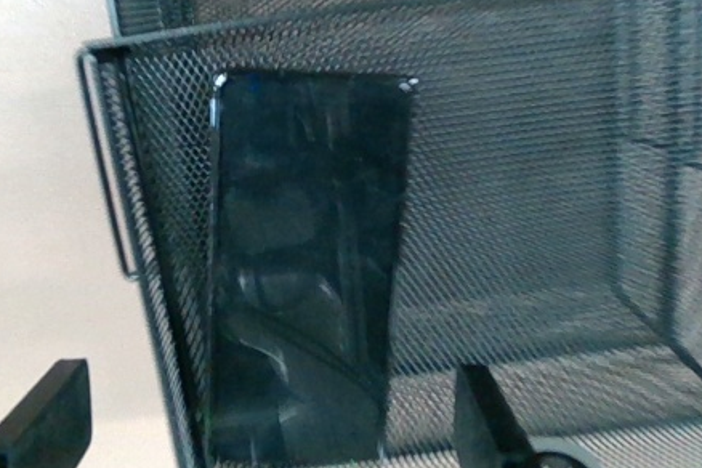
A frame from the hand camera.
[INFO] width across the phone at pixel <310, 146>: 7.4 cm
